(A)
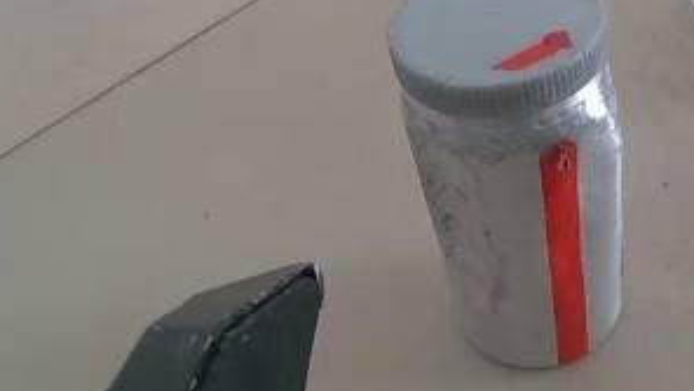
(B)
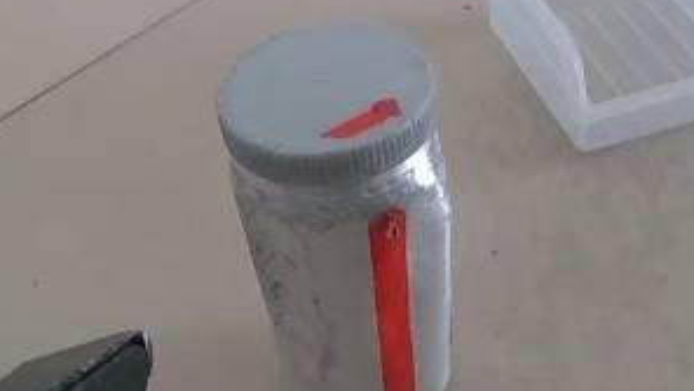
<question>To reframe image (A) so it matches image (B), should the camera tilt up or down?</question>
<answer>up</answer>
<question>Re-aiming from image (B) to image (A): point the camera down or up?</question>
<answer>down</answer>
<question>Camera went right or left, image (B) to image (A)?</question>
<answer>left</answer>
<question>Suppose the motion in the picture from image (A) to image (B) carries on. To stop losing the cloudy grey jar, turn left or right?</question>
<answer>left</answer>
